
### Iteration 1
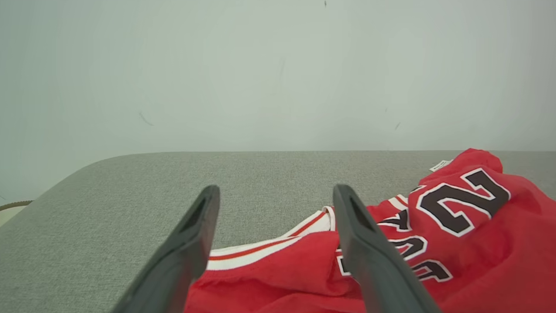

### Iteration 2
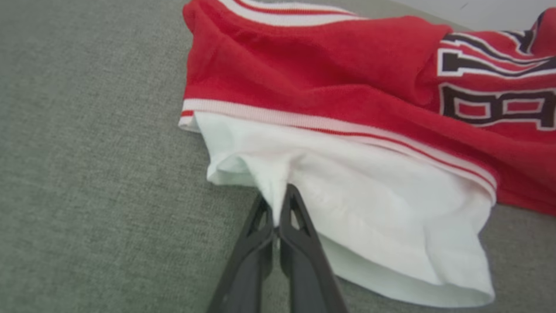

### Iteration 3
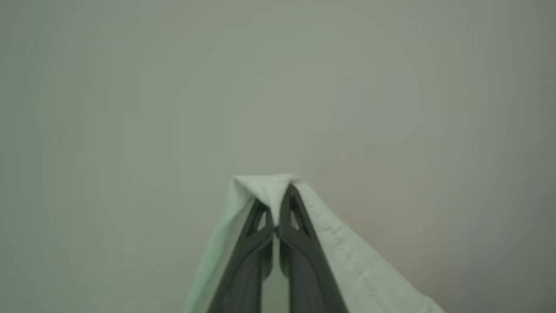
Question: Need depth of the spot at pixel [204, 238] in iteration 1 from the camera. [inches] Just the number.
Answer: 3.3

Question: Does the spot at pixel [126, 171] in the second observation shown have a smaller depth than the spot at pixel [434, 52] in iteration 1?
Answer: yes


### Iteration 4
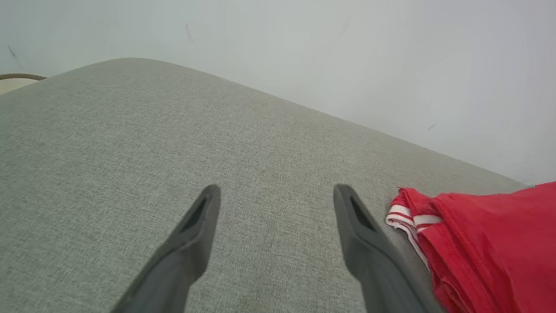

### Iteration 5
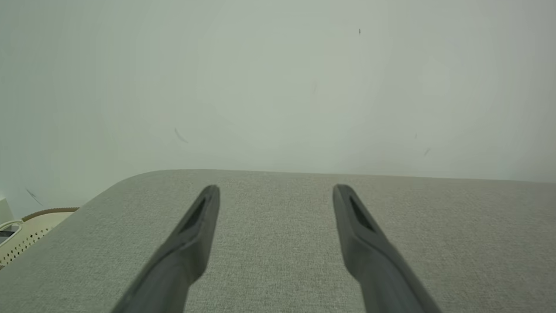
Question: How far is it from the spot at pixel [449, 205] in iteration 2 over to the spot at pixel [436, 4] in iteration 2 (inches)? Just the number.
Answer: 21.6

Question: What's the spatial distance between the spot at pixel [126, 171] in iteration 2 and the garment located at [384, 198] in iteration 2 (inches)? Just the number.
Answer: 4.5

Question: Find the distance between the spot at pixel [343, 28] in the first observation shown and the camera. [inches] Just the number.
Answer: 22.6

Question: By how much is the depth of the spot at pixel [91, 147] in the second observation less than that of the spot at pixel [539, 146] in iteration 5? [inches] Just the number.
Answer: 19.2

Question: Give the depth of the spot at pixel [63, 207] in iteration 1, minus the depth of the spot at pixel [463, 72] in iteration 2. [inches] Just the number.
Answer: 7.7

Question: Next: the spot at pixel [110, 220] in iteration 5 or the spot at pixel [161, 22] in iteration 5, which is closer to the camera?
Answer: spot at pixel [110, 220] in iteration 5

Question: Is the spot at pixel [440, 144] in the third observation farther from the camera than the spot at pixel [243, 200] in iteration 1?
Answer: yes

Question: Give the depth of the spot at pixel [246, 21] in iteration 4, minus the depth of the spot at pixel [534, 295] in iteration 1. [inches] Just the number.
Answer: 16.5

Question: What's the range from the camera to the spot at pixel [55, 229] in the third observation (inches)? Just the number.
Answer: 10.8

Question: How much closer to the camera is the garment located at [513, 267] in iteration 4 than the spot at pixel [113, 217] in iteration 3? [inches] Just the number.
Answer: 3.8

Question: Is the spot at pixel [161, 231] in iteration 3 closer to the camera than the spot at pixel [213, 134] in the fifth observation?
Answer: yes

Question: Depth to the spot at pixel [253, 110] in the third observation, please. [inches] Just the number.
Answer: 12.8

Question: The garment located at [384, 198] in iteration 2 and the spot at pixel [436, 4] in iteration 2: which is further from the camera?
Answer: spot at pixel [436, 4] in iteration 2

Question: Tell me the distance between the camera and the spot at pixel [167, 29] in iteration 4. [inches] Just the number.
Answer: 24.1

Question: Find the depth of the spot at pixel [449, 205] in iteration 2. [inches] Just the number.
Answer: 5.2

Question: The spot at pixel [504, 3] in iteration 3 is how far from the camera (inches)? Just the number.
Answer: 16.6

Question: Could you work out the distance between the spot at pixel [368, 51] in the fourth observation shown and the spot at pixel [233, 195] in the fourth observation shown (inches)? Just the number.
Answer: 18.9

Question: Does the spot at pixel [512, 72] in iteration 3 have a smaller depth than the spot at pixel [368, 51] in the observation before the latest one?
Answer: yes

